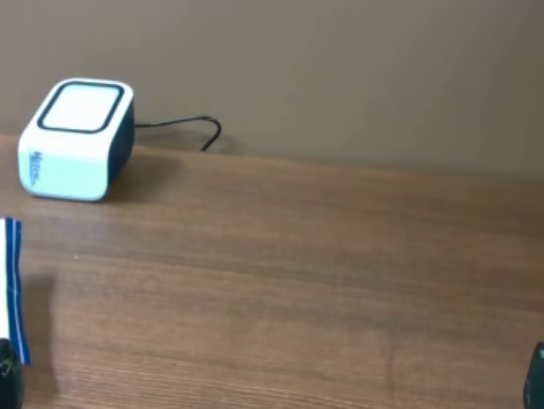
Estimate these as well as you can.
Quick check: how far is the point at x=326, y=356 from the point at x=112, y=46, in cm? roughly 43.2 cm
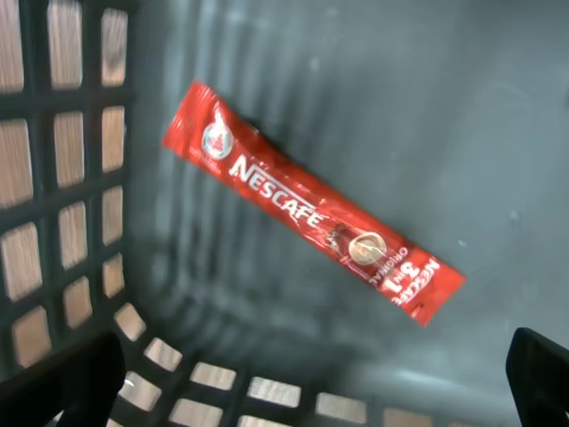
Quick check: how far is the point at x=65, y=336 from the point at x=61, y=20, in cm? roughly 12.2 cm
